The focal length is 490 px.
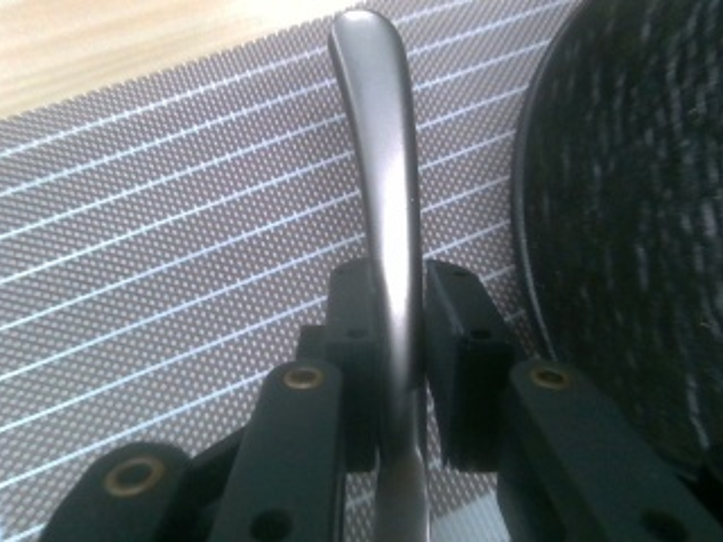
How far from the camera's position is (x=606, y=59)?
138 mm

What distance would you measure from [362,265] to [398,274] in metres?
0.011

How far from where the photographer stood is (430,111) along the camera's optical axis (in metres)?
0.152

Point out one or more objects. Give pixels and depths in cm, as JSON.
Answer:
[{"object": "grey metal utensil handle", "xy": [378, 136], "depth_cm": 9.5}, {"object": "placemat", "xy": [154, 247], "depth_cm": 13.5}, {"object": "plate", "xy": [687, 226], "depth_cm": 13.5}]

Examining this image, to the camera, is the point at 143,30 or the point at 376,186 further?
the point at 143,30

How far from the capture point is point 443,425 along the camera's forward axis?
0.082m

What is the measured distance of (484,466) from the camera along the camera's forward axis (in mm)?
80

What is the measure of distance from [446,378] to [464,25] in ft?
0.424

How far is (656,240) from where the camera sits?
132 mm

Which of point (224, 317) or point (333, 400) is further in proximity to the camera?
point (224, 317)

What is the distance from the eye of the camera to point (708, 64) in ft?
0.481

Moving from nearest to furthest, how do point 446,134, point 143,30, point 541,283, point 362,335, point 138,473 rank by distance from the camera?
point 138,473
point 362,335
point 541,283
point 446,134
point 143,30

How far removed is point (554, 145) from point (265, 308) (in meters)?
0.087

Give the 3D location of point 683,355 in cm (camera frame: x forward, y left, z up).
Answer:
(12.3, -8.0, -2.1)

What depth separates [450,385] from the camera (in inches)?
3.10

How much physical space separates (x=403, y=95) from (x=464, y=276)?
0.037 m

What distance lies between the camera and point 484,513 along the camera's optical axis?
0.399ft

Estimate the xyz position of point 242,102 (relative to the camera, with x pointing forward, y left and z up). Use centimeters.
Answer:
(14.9, 3.6, 5.1)
